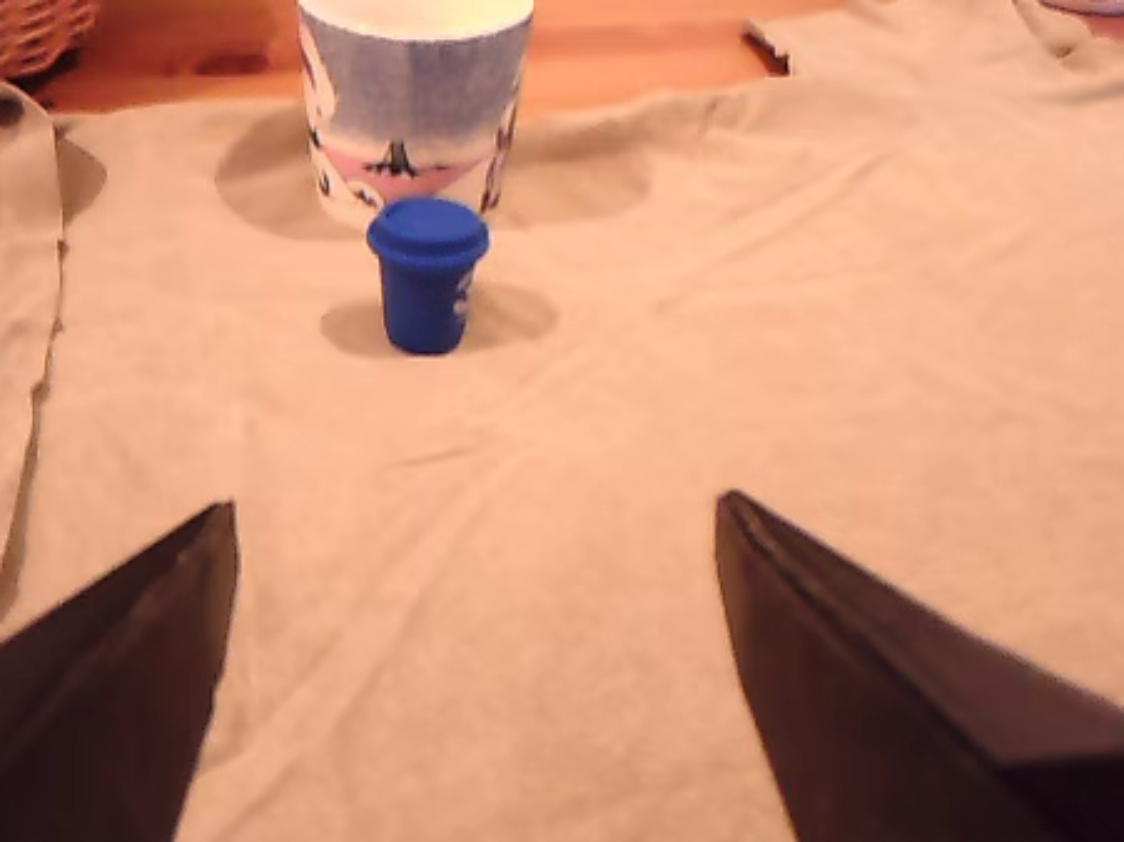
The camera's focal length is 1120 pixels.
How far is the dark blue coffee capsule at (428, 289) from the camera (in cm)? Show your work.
True size ≈ 4.7 cm
Opposite edges: (428, 198), (428, 354)
Size in pixels = 354 - 198 = 156 px
Depth = focal length · true size / size in pixels = 1120 · 4.7 / 156 = 33.7 cm
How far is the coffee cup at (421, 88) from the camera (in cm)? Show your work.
True size ≈ 7.4 cm
Opposite edges: (306, 96), (522, 82)
Size in pixels = √((522 - 306)² + (96 - 82)²) = 216 px
Depth = focal length · true size / size in pixels = 1120 · 7.4 / 216 = 38.4 cm
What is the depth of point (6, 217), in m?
0.385
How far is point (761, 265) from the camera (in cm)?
39.7
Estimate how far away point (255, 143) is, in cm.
44.0
